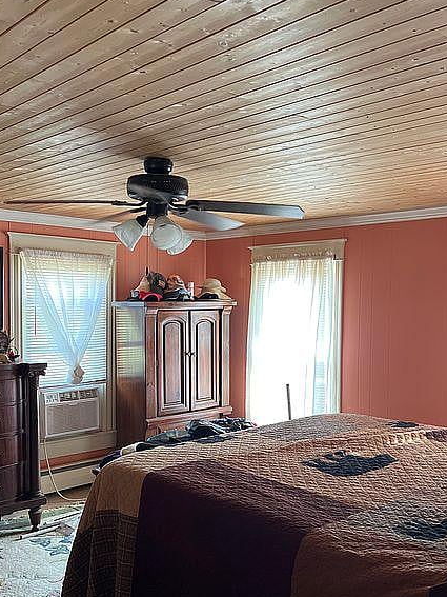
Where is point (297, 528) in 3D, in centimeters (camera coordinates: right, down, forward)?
(26, 81, 228)

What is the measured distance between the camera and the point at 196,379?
5.85 metres

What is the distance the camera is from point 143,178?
324 centimetres

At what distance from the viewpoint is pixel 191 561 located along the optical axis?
99.8 inches

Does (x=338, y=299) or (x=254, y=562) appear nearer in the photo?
(x=254, y=562)

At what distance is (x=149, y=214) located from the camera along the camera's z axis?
11.0 ft

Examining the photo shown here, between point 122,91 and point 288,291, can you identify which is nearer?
point 122,91

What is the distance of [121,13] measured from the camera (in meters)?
1.78

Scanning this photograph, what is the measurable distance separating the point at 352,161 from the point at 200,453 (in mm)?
1730

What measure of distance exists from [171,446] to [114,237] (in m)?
2.90

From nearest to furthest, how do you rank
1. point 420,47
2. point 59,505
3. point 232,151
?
point 420,47
point 232,151
point 59,505

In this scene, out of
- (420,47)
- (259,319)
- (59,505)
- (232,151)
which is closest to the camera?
(420,47)

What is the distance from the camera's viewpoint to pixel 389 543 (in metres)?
2.13

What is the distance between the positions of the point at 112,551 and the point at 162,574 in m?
0.35

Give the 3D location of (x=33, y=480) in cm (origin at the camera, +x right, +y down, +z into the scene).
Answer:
(-136, 130, 451)

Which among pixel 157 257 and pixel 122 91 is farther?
pixel 157 257

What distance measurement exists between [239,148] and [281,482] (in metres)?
1.62

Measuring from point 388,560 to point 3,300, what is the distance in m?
3.90

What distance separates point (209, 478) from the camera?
2.79 metres

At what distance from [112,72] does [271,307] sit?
157 inches

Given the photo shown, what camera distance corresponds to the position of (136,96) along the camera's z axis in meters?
2.45

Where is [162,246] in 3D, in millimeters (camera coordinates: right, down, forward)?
(-314, -263, 3338)

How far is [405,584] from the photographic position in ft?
6.25
